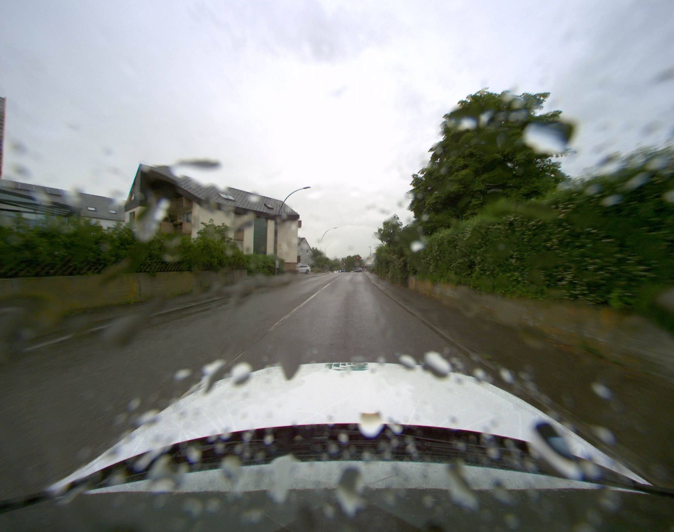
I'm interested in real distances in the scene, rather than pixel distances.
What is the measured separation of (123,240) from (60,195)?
132 ft

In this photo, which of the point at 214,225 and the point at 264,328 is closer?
the point at 264,328

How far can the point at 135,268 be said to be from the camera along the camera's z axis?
9693 millimetres

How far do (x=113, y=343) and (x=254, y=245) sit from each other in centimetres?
2804

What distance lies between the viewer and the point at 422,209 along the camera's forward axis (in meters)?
18.0

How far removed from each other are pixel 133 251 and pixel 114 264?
1058mm

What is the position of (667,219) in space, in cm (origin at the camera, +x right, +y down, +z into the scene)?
(381, -52, 296)

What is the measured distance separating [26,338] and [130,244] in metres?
5.04

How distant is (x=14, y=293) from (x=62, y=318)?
1.07 metres

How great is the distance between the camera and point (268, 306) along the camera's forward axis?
9.98m

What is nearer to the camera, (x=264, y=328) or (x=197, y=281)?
(x=264, y=328)

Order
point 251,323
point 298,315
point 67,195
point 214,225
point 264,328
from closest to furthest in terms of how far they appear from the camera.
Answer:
point 264,328
point 251,323
point 298,315
point 214,225
point 67,195

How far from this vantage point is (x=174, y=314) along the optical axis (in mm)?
8619

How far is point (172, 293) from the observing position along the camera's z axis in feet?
38.0

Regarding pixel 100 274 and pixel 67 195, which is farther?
pixel 67 195

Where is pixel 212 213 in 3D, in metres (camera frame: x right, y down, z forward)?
(-12.99, -5.42, 28.06)

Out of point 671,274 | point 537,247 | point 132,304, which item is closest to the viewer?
point 671,274

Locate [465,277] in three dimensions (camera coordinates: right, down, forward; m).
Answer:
(4.05, 0.36, 8.27)

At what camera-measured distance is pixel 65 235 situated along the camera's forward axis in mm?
7673

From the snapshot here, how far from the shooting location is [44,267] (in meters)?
6.94

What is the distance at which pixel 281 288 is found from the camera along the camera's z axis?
17500 mm

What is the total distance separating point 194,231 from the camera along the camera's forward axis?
27.7m

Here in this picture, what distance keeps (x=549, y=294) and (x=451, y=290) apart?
15.8ft
